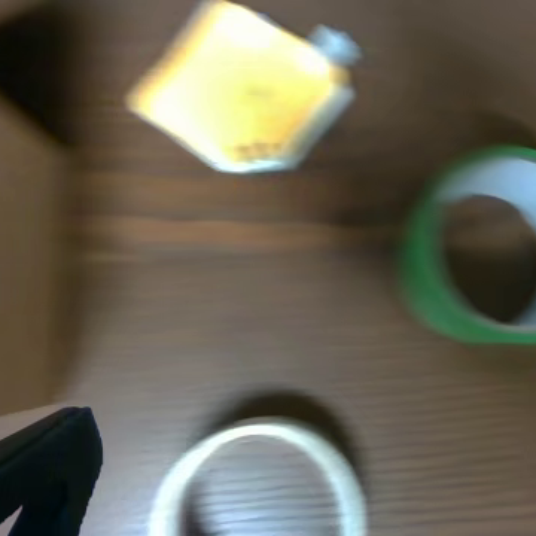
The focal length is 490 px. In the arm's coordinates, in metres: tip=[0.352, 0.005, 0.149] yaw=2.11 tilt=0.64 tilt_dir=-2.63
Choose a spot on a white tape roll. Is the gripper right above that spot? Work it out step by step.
White tape roll: pixel (285, 431)
Going straight down, the gripper lands at: (318, 396)
Gap right in the image ≈ -0.017 m
Gap up in the image ≈ -0.017 m
Image right, in the arm's axes = (cos(yaw), sin(yaw)) = (cos(2.11), sin(2.11)) = (-0.513, 0.858)
Image up, in the arm's axes = (-sin(yaw), cos(yaw)) = (-0.858, -0.513)
Move = gap right × image right + gap up × image up = -0.017 × (-0.513, 0.858) + (-0.017) × (-0.858, -0.513) = (0.023, -0.006) m
New position = tip + move = (0.352, 0.005) + (0.023, -0.006) = (0.375, -0.001) m
Distance to move = √(0.023² + (-0.006)²) = 0.024 m
Lined up (within 0.02 m)? 0.024 ≥ 0.02, so no
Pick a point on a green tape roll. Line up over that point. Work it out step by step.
Green tape roll: pixel (512, 173)
Going straight down, the gripper lands at: (318, 396)
Gap right in the image ≈ 0.094 m
Gap up in the image ≈ 0.110 m
Image right, in the arm's axes = (cos(yaw), sin(yaw)) = (cos(2.11), sin(2.11)) = (-0.513, 0.858)
Image up, in the arm's axes = (-sin(yaw), cos(yaw)) = (-0.858, -0.513)
Move = gap right × image right + gap up × image up = 0.094 × (-0.513, 0.858) + 0.110 × (-0.858, -0.513) = (-0.143, 0.024) m
New position = tip + move = (0.352, 0.005) + (-0.143, 0.024) = (0.209, 0.029) m
Distance to move = √((-0.143)² + 0.024²) = 0.145 m
Lined up to begin with (within 0.02 m)? 0.145 ≥ 0.02, so no
